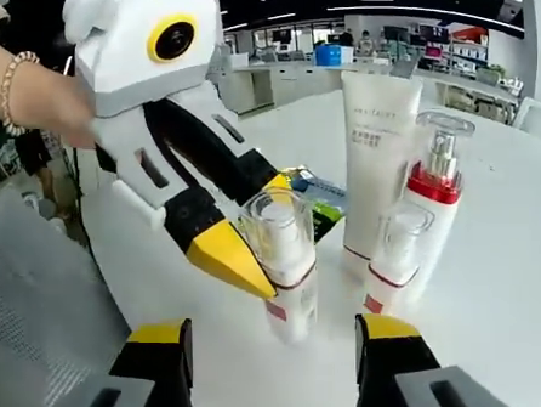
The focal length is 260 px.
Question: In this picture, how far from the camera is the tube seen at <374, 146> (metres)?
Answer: 0.167 metres

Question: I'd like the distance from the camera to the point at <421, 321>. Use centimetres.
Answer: 18.1 centimetres

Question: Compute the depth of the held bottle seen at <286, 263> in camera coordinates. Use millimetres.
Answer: 116 millimetres

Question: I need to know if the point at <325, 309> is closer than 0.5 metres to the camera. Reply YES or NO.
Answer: YES

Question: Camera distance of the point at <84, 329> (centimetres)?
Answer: 16.7 centimetres

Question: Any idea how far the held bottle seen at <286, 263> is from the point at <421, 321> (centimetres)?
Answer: 16.2 centimetres

